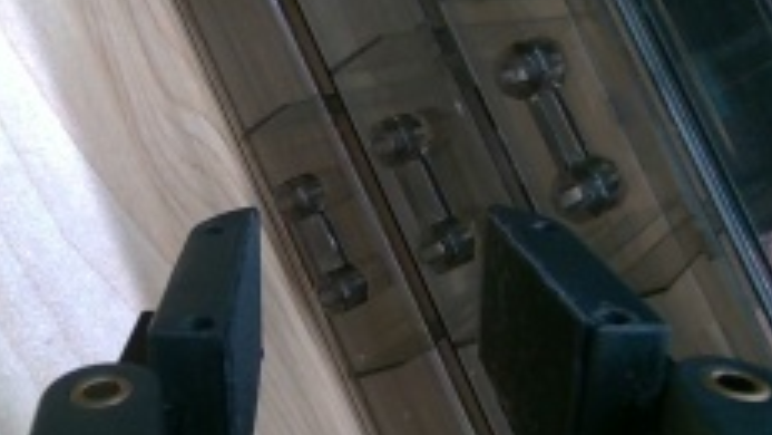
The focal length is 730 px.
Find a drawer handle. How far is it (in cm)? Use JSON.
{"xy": [533, 68], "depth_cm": 13.5}
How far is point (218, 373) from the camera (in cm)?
6.9
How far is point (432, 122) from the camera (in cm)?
15.7
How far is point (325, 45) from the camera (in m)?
0.17
